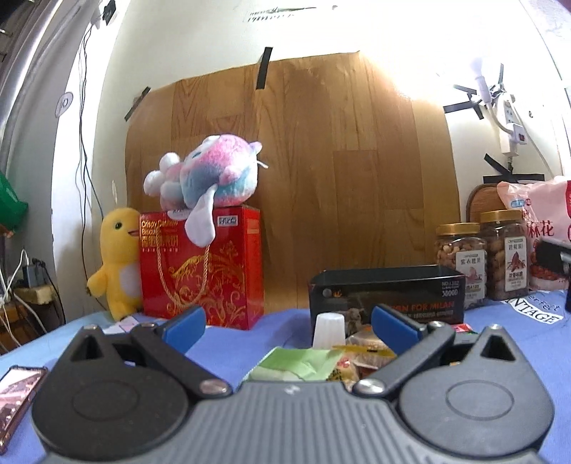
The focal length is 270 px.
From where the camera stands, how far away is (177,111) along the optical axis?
51.4 cm

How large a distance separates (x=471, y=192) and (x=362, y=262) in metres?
0.282

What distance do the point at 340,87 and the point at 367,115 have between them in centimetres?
8.0

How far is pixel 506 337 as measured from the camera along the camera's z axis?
0.240ft

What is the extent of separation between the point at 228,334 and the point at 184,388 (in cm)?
31.9

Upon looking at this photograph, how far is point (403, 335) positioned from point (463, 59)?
0.585 meters

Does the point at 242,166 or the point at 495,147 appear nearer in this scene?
the point at 242,166

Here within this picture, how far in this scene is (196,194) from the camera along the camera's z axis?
379 millimetres

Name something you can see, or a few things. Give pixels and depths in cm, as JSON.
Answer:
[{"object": "blue worktop", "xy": [228, 348], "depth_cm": 31.4}]

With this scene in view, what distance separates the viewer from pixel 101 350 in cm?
6.5

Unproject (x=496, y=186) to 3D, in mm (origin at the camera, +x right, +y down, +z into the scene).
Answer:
(439, -127, 437)

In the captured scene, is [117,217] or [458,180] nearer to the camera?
[117,217]

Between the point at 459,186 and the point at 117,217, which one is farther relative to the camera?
the point at 459,186

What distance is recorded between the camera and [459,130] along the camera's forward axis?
0.456 m

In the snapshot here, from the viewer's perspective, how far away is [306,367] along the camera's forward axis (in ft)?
0.645

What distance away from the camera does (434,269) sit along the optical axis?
380 millimetres

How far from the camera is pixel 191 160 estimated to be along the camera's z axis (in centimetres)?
38.9

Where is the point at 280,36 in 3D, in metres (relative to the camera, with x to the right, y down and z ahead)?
(-0.026, -0.486, 0.480)
